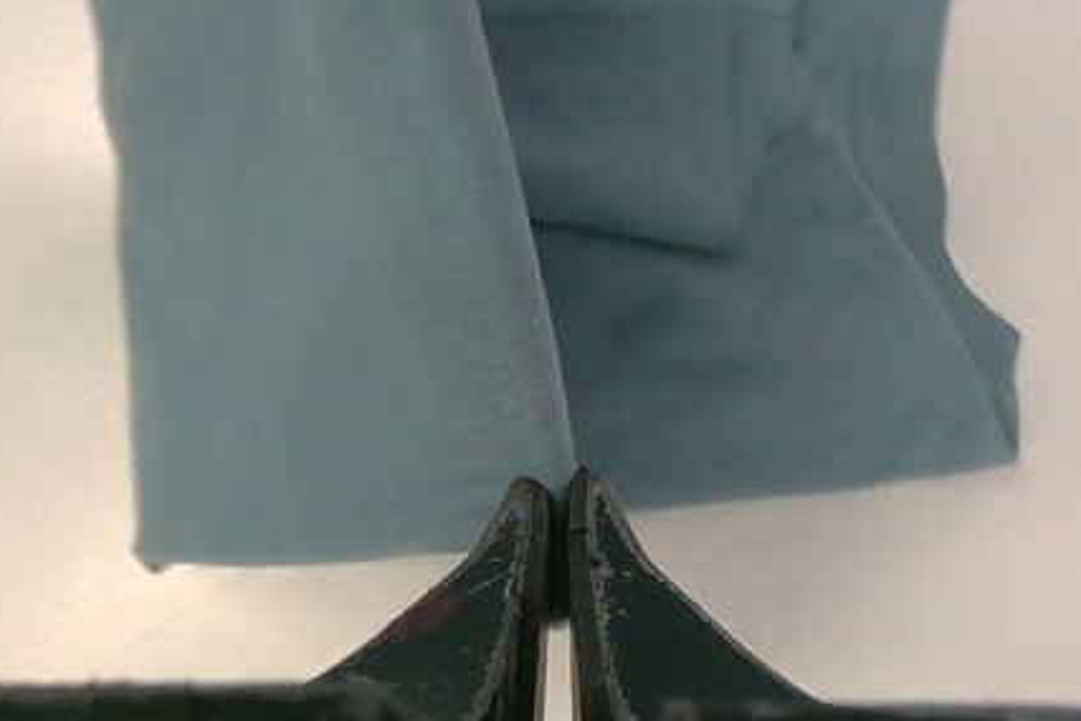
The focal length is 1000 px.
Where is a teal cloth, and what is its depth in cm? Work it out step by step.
Position in the image: (672, 246)
Edge pixels: (121, 165), (938, 71)
Size in the image = √((938 − 121)² + (165 − 71)²) = 822 px
Actual size ≈ 27.7 cm
Distance from the camera = focal length × actual size / size in the image = 1000 × 27.7 / 822 = 33.7 cm
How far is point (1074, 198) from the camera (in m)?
0.339
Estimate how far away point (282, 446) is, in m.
0.306
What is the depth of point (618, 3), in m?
0.335
